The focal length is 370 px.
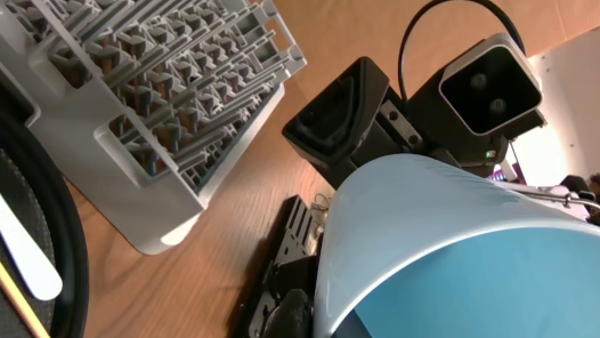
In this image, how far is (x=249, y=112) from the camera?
0.649m

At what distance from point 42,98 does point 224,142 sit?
0.849 ft

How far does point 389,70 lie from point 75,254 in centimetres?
75.4

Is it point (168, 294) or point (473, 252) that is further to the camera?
point (168, 294)

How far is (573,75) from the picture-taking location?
304.8cm

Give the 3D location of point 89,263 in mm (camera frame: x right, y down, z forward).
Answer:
(-190, 85, 339)

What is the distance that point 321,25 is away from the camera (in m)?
0.860

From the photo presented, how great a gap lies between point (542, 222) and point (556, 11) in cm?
91.6

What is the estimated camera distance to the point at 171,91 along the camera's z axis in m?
0.491

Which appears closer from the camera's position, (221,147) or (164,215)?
(164,215)

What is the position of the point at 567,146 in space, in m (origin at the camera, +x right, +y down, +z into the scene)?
(2.463, -0.206, 3.279)

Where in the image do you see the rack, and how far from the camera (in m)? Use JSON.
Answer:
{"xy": [144, 73], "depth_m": 0.462}

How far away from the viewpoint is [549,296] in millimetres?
97

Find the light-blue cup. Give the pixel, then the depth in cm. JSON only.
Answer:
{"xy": [485, 279], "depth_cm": 11.6}

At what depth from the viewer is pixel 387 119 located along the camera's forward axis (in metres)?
0.230

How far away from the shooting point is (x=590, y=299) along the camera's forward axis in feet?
0.280

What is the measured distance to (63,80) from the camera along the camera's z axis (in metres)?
0.308

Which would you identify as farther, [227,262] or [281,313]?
[227,262]

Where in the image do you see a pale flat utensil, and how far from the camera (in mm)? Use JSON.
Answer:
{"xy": [6, 233], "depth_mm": 285}

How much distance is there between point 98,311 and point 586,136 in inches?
158.08
